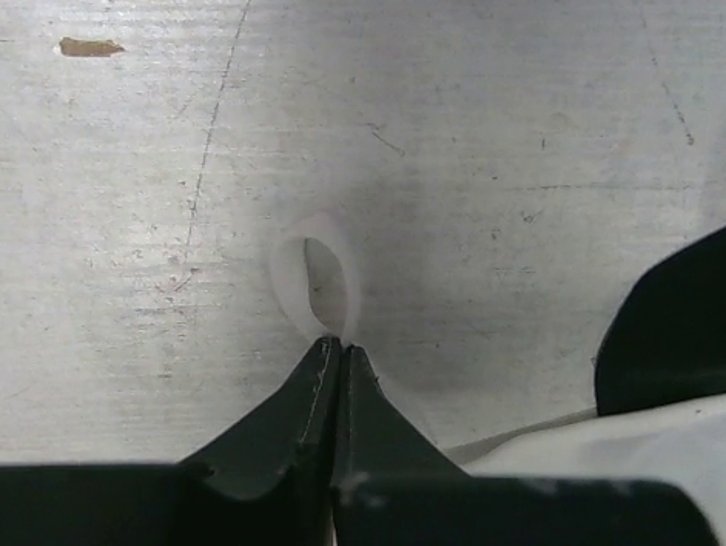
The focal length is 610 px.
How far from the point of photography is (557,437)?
16.3 centimetres

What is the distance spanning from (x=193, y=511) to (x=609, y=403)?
145 mm

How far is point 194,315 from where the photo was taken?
146 mm

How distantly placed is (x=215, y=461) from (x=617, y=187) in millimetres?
110

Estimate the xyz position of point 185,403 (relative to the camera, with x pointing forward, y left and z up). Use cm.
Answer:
(15.5, 4.6, -3.4)

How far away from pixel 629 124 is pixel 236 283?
9.7cm

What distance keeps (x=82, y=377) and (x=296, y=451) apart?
0.093 metres

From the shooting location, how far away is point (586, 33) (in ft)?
0.421

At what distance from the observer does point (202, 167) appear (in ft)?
0.439

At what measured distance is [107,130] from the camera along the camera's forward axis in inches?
5.12

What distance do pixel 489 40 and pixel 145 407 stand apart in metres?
0.120

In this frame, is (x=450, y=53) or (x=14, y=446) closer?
(x=450, y=53)

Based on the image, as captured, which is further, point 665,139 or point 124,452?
point 124,452

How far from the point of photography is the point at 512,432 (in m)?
0.163

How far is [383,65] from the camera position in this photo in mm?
128

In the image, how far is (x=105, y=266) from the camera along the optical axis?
141mm

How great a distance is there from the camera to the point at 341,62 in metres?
0.128

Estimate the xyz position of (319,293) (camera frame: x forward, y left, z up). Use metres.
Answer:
(0.146, 0.010, -0.005)

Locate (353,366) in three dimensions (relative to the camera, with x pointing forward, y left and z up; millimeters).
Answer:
(123, 2, -19)

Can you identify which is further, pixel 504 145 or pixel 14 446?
pixel 14 446
